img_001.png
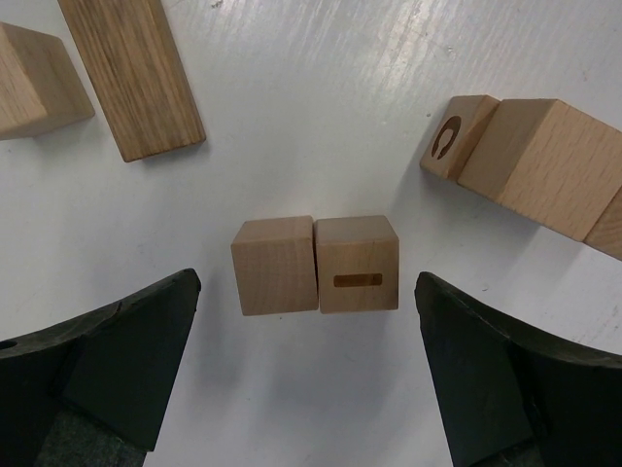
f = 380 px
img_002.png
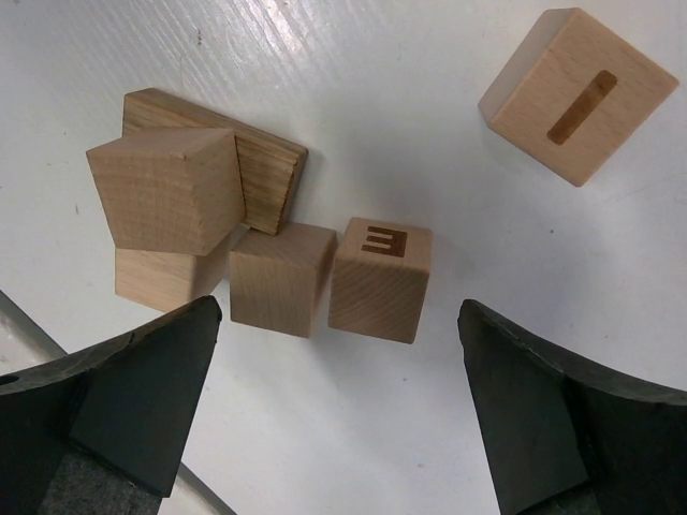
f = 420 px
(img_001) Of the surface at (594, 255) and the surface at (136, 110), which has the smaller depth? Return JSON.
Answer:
{"result": "surface at (136, 110)"}
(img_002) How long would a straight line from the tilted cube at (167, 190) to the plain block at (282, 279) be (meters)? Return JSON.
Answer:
{"result_m": 0.05}
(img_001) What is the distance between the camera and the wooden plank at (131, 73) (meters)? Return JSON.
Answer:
{"result_m": 0.13}
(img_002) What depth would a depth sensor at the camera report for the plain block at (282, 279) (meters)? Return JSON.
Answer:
{"result_m": 0.14}
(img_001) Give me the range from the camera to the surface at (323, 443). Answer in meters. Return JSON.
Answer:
{"result_m": 0.21}
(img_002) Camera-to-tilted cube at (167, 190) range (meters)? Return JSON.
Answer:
{"result_m": 0.11}
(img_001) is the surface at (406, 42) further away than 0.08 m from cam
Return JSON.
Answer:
{"result": true}
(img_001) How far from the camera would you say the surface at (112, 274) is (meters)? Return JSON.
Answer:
{"result_m": 0.17}
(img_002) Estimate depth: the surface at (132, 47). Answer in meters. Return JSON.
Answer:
{"result_m": 0.14}
